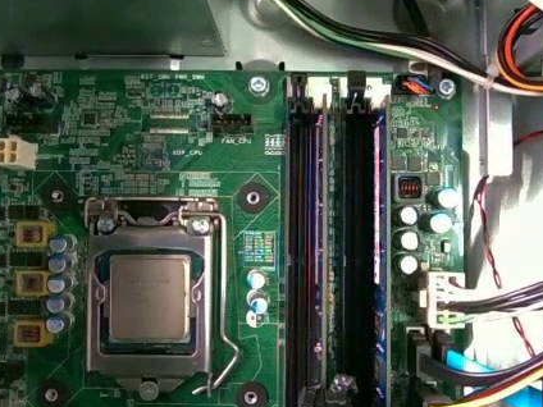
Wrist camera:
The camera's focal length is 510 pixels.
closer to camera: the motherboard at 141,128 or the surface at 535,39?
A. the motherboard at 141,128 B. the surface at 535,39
B
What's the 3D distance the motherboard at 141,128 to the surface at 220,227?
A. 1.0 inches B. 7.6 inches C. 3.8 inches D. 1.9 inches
D
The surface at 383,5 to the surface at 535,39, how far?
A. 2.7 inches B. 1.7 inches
A
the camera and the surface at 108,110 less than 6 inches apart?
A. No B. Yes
A
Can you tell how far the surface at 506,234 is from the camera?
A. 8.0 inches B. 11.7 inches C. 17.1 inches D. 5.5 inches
A
